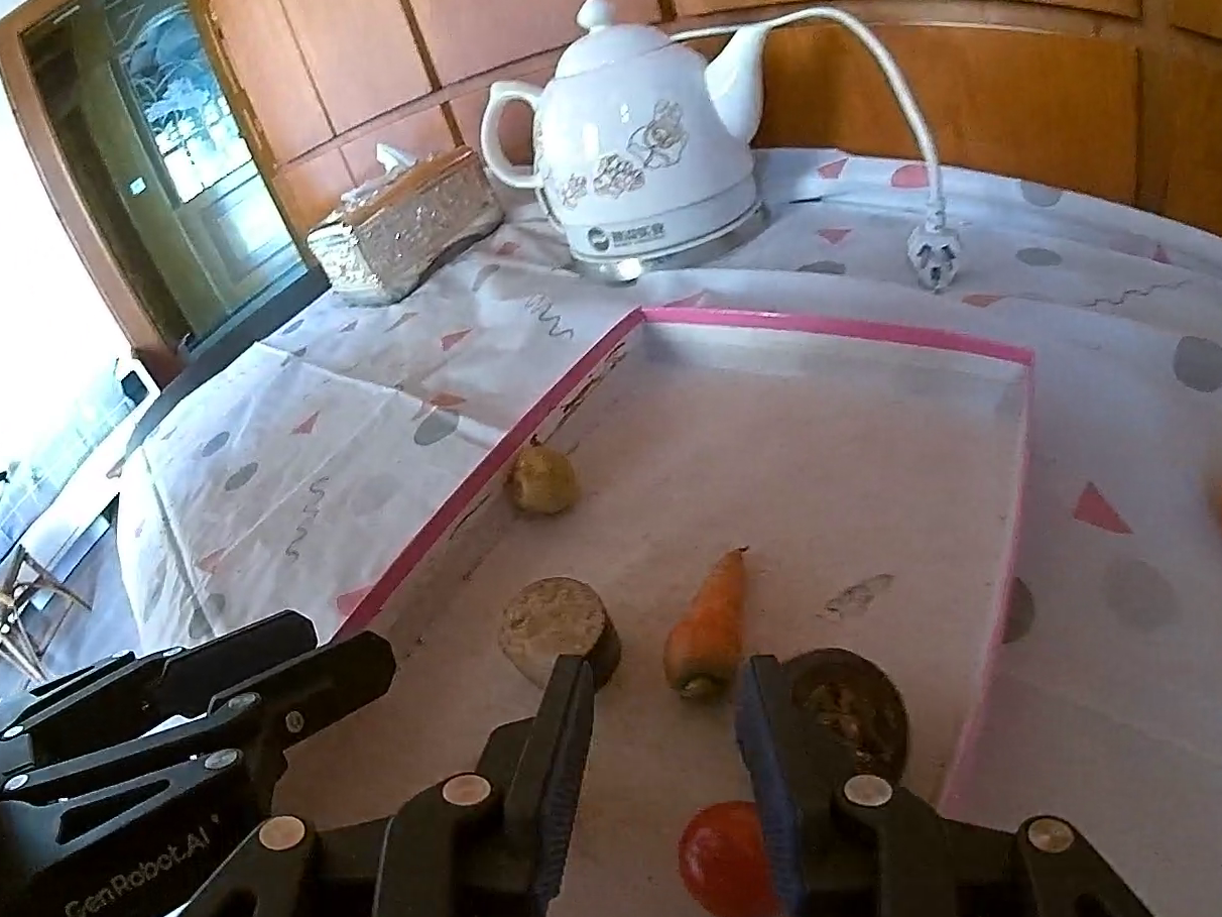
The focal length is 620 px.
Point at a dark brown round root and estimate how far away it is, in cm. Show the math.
Pixel: (558, 614)
Opposite edges: (499, 630), (617, 634)
Apparent size = √((617 - 499)² + (634 - 630)²) = 118 px
Real size ≈ 3.5 cm
Distance from the camera = focal length × real size / apparent size = 620 × 3.5 / 118 = 18.4 cm
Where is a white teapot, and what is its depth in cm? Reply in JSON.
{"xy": [641, 127], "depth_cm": 31.9}
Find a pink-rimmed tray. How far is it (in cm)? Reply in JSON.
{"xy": [855, 451], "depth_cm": 22.4}
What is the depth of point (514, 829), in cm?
7.0
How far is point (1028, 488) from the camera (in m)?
0.195
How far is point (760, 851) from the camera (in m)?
0.118
